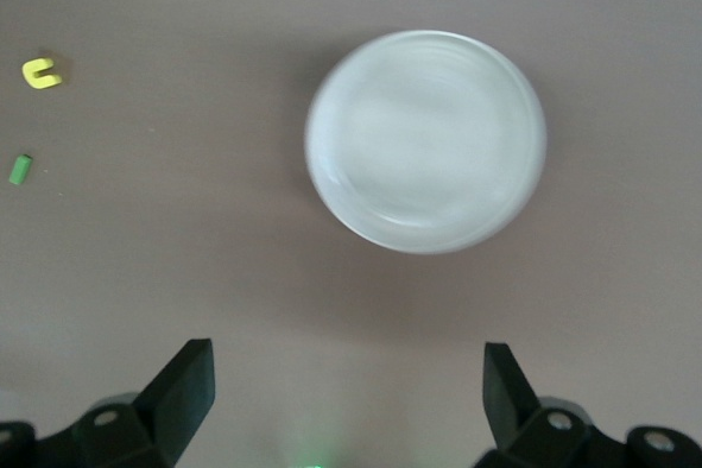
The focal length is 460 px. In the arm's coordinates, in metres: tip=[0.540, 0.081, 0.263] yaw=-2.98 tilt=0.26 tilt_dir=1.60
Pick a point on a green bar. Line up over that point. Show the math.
Green bar: at (21, 164)
Where the gripper would land: (377, 144)
Gap right in the picture: about -0.334 m
Gap up in the picture: about -0.017 m
Picture right, in the arm's axes = (cos(yaw), sin(yaw)) = (cos(-2.98), sin(-2.98)) = (-0.987, -0.161)
Picture up, in the arm's axes = (-sin(yaw), cos(yaw)) = (0.161, -0.987)
Move = gap right * picture right + gap up * picture up = -0.334 * (-0.987, -0.161) + (-0.017) * (0.161, -0.987) = (0.327, 0.071) m
Goal = tip + move = (0.540, 0.081) + (0.327, 0.071) = (0.867, 0.152) m
Distance to move = sqrt(0.327^2 + 0.071^2) = 0.335 m
Lined up before the move (within 0.02 m)? 0.335 >= 0.02, so no
